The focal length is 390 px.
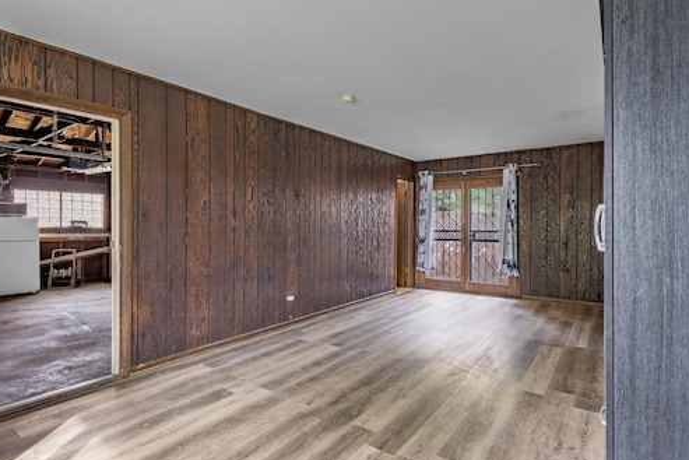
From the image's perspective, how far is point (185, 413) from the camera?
2.42 meters

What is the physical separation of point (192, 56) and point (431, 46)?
5.36 feet

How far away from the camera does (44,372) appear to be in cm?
309

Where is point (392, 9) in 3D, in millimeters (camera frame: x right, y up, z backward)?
(259, 1188, -2082)

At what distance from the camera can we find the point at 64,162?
24.0ft

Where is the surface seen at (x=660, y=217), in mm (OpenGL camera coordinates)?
(773, 31, -922)

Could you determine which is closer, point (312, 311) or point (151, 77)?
point (151, 77)

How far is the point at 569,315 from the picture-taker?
4.84 meters

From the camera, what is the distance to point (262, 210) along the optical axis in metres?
4.12

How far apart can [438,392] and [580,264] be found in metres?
4.01

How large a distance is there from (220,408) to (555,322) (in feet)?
12.7

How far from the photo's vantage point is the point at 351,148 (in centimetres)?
548

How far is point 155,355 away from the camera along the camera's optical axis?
3191 mm

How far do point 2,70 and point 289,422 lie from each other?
8.93 feet

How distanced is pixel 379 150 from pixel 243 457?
487cm

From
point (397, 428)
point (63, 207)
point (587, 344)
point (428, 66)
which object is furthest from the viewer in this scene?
point (63, 207)

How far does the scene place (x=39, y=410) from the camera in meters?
2.49

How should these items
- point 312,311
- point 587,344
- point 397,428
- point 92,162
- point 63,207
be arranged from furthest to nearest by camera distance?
point 63,207
point 92,162
point 312,311
point 587,344
point 397,428

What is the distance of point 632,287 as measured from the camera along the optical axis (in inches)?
37.6

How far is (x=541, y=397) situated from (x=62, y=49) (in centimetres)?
393

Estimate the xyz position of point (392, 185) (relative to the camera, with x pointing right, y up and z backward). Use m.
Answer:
(0.81, 0.75, -6.48)

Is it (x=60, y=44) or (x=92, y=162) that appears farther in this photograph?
(x=92, y=162)

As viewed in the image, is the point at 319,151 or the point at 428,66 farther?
the point at 319,151
